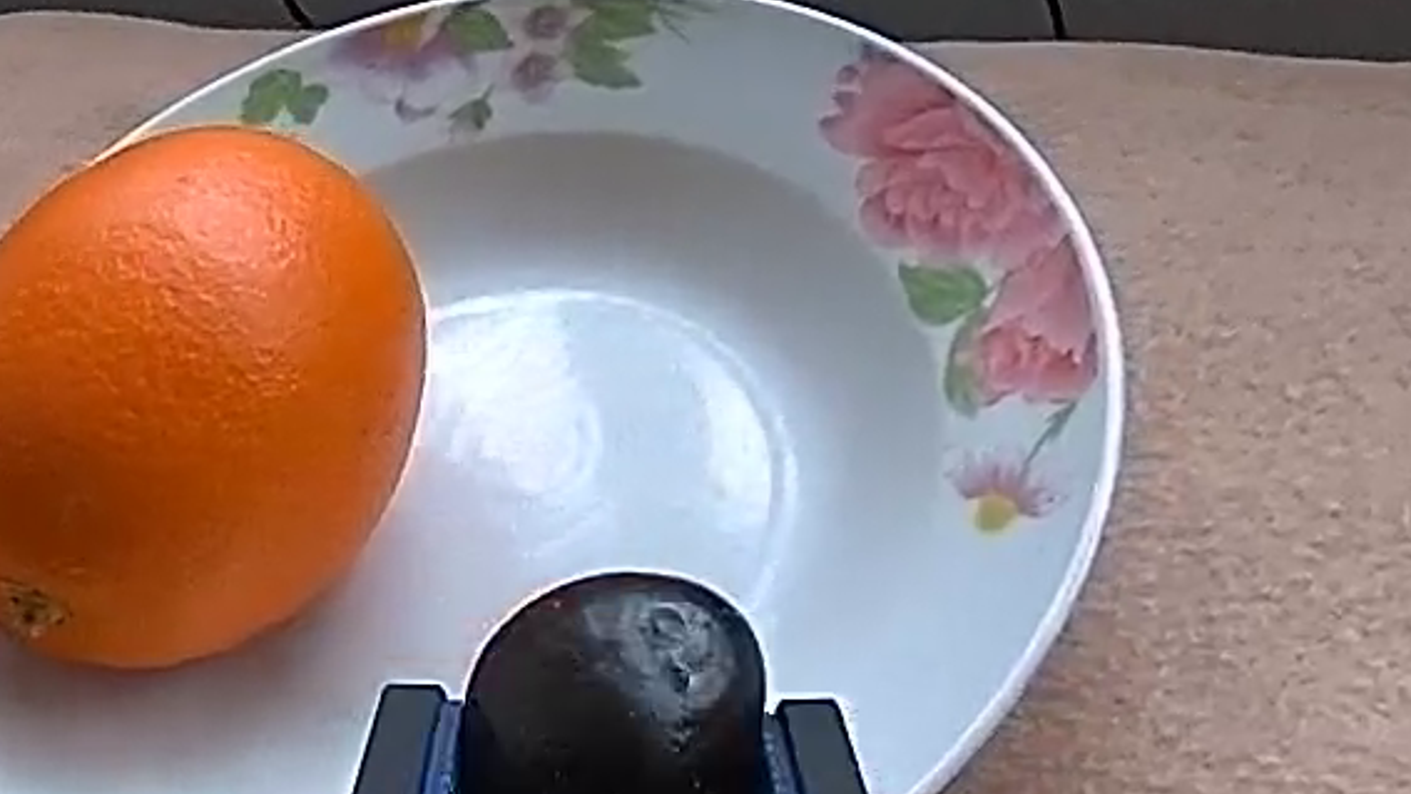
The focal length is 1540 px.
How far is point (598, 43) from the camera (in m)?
0.255
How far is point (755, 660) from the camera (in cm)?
11.6
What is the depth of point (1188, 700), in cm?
18.2
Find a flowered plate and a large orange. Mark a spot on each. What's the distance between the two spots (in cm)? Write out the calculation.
Flowered plate: pixel (767, 314), depth ~ 22.9 cm
Large orange: pixel (185, 359), depth ~ 17.5 cm
Offset in the image plane ~ 7.4 cm
Depth offset = 22.9 - 17.5 = 5.4 cm
Straight-line distance = sqrt(offset in the image plane**2 + depth offset**2) = sqrt(7.4**2 + 5.4**2) = 9.2 cm
